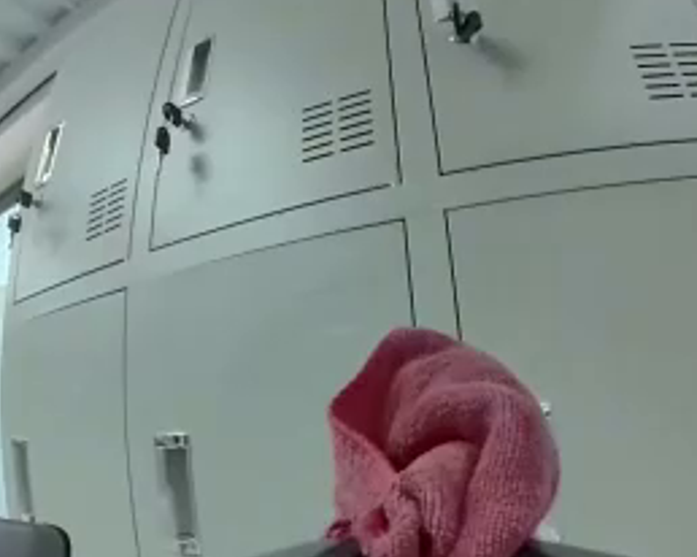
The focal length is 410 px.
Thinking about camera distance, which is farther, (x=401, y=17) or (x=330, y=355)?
(x=401, y=17)

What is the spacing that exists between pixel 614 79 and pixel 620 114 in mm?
36

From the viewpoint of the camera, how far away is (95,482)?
37.0cm

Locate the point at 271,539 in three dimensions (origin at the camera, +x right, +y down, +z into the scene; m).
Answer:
(-0.068, 0.200, 0.282)

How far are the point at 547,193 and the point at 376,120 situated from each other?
156 mm

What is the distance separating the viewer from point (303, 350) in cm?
31.2

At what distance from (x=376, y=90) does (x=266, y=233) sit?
15.7 centimetres

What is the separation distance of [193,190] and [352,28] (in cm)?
22.1

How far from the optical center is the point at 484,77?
31.7 centimetres

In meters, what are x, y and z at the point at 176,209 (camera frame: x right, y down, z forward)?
(-0.171, -0.070, 0.409)

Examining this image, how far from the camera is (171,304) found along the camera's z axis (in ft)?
1.24

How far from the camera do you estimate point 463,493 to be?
87 mm

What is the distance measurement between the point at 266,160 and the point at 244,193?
0.115 ft

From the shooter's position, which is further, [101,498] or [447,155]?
[101,498]

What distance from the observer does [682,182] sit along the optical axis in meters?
0.23

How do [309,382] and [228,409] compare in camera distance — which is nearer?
[309,382]

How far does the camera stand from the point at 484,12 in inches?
13.27

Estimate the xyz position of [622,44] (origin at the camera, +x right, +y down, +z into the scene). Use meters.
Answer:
(0.219, -0.209, 0.279)

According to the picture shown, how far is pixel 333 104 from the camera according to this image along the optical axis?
14.46 inches

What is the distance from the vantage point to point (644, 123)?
25.6cm

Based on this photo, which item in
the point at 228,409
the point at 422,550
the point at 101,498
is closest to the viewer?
the point at 422,550

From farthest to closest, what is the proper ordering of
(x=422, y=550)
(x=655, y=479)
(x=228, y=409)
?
(x=228, y=409) > (x=655, y=479) > (x=422, y=550)

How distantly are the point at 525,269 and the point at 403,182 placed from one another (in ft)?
0.38
